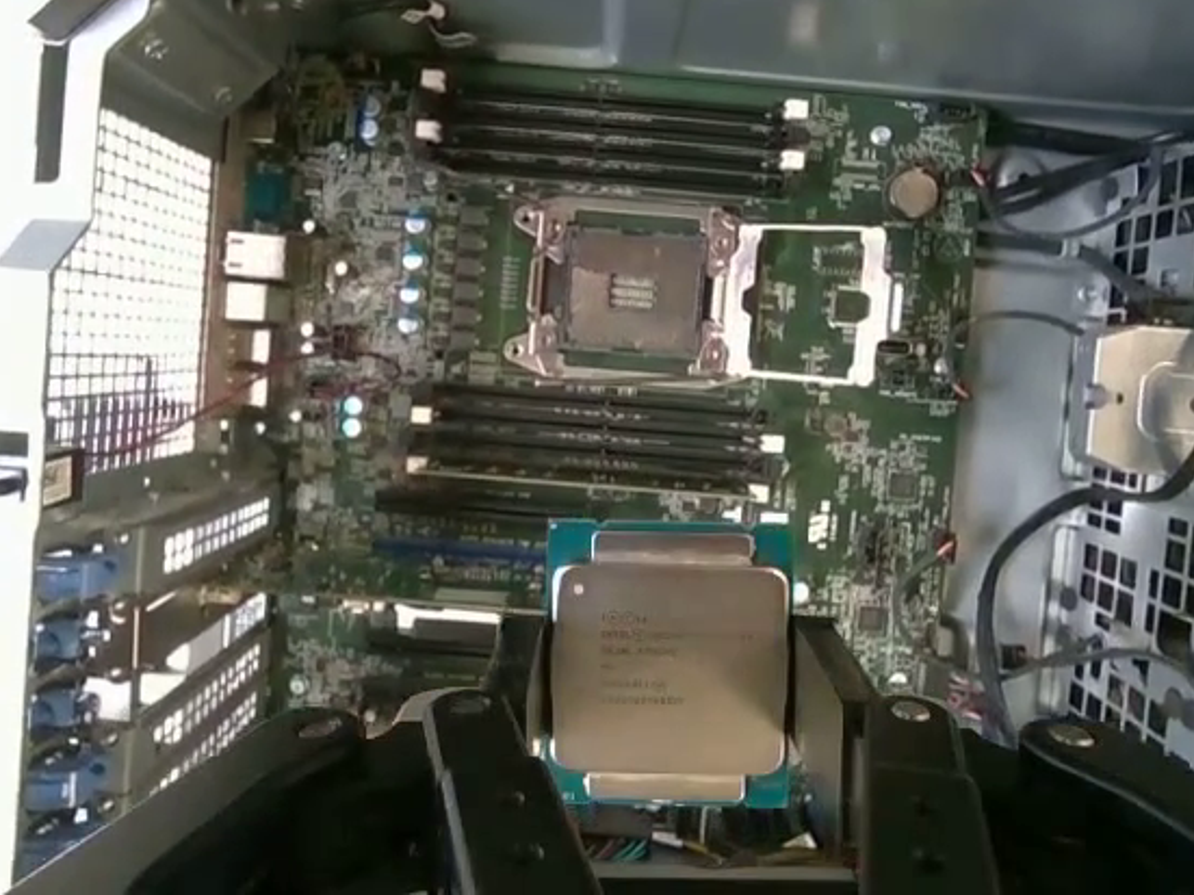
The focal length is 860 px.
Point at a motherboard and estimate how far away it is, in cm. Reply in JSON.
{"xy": [592, 297], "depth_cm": 35.8}
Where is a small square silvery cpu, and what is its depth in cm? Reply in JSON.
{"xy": [670, 612], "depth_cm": 15.7}
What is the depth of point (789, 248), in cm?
35.9
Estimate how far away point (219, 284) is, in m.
0.33
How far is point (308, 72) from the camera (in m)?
0.36
